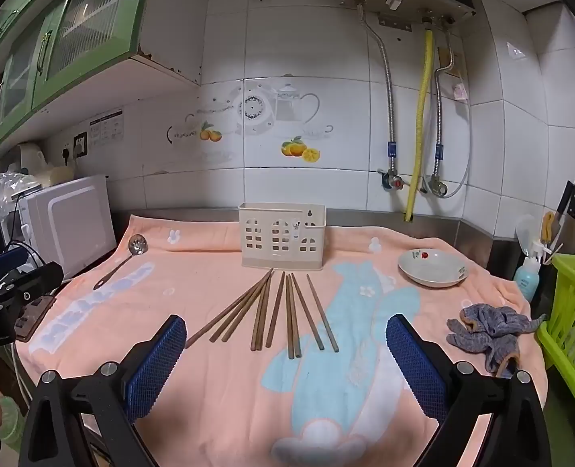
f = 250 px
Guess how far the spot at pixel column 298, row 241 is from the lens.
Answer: 54.2 cm
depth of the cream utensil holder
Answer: 54.0 cm
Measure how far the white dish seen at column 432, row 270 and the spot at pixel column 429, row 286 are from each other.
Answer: 8.6 cm
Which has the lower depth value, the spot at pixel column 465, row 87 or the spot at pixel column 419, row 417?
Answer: The spot at pixel column 419, row 417
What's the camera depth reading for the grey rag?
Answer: 28.8 cm
